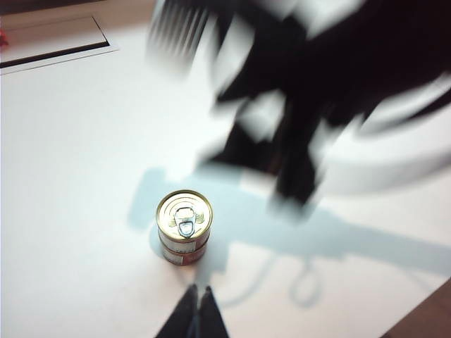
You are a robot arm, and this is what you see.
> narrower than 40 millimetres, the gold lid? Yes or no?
no
